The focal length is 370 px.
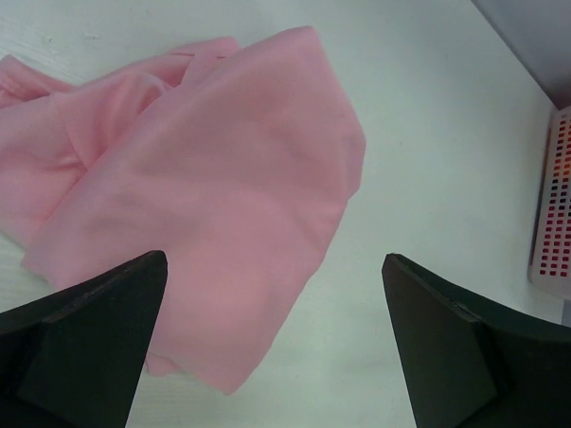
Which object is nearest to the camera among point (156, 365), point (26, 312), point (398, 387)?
point (26, 312)

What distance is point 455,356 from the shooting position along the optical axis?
84 mm

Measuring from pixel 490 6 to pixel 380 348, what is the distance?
447mm

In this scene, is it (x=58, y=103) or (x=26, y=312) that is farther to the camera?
(x=58, y=103)

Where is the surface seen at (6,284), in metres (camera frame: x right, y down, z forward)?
(-0.142, 0.036, 0.186)

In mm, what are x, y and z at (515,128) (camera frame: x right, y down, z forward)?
(316, -118, 503)

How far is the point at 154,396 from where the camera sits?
0.228 m

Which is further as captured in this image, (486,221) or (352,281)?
(486,221)

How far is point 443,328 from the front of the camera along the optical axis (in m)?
0.091

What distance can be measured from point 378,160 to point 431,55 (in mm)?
145

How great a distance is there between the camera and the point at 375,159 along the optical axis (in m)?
0.342

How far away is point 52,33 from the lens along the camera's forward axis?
19.8 cm

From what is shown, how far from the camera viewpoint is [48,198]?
196 millimetres

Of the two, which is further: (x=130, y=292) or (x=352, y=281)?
(x=352, y=281)

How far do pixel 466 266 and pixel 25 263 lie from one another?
1.399ft

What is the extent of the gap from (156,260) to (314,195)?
0.370ft

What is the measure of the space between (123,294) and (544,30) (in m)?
0.616

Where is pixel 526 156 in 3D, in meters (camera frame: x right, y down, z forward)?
(0.345, -0.082, 0.522)

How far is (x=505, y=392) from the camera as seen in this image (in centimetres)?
6.5

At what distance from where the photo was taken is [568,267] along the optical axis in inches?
18.71

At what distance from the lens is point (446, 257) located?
409 mm

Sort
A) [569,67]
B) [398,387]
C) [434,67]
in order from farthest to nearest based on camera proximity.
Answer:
[569,67], [434,67], [398,387]

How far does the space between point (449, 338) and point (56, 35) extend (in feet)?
0.766
